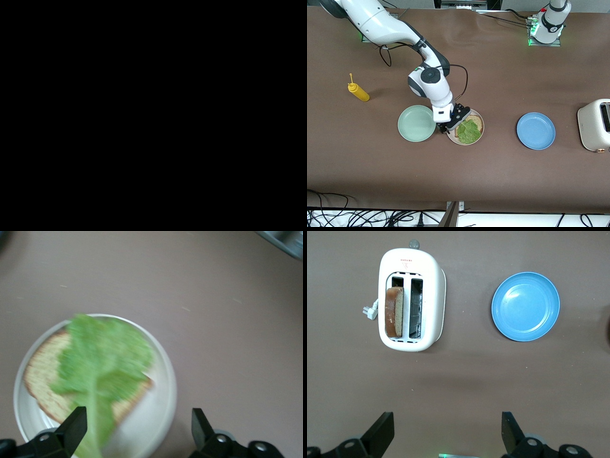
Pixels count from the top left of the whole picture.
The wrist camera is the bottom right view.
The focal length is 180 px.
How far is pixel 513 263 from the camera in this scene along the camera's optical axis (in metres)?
0.528

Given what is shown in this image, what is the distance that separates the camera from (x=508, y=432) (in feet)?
0.411

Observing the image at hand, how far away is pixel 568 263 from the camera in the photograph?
0.527 m

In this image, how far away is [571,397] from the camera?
607mm

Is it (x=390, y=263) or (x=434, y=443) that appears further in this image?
(x=434, y=443)

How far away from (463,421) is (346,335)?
0.472 metres

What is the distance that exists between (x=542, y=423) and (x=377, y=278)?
708 millimetres

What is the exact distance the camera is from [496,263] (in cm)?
52.9

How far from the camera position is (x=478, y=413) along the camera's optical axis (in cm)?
62.1

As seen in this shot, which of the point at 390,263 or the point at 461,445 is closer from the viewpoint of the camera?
the point at 390,263

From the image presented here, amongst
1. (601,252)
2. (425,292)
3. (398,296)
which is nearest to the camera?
(398,296)

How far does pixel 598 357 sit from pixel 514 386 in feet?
0.926

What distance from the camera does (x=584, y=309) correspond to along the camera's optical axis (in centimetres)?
55.2

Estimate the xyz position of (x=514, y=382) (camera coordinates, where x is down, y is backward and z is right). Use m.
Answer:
(0.117, -0.598, 0.178)

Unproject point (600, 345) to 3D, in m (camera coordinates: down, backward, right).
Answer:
(-0.002, -0.573, 0.442)

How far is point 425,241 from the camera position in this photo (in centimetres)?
51.9

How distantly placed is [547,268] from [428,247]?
1.147 feet
